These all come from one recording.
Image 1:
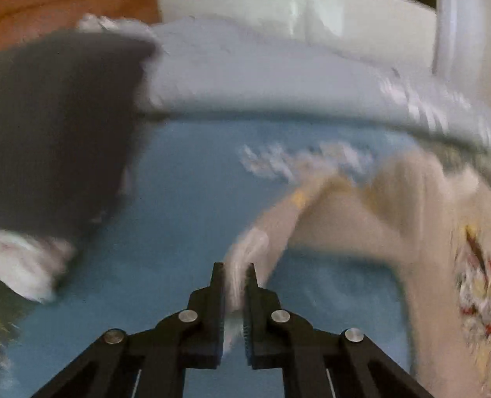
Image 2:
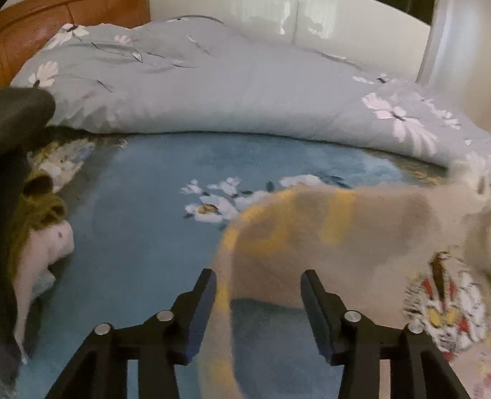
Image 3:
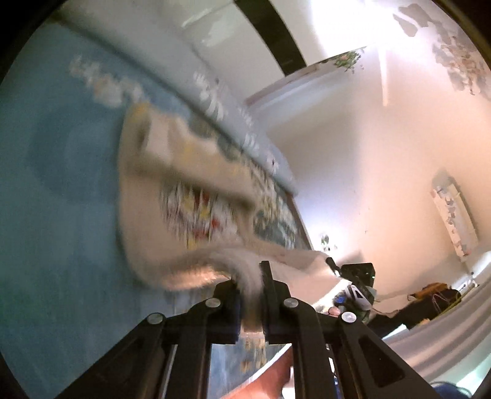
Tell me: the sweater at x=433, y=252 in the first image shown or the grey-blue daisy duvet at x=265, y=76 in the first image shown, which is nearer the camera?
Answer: sweater
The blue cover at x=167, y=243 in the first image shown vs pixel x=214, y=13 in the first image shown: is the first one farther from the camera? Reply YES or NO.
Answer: NO
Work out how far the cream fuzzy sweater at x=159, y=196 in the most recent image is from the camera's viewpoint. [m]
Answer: 0.229
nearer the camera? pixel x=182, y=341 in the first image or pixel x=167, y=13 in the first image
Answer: pixel x=182, y=341 in the first image
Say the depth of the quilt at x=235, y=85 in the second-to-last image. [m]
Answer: 0.452
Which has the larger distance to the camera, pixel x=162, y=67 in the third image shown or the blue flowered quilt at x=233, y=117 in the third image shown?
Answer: blue flowered quilt at x=233, y=117 in the third image shown
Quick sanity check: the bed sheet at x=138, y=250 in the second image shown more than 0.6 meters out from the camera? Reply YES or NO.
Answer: NO
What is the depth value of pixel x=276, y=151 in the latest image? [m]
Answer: 1.156
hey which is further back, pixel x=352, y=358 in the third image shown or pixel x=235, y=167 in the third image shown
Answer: pixel x=235, y=167 in the third image shown
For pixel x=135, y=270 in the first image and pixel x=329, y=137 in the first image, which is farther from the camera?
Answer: pixel x=329, y=137 in the first image
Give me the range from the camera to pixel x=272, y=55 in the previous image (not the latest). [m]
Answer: 0.716
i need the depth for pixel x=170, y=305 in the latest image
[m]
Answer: 0.183
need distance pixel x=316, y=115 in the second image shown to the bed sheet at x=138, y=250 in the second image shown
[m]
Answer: 0.373
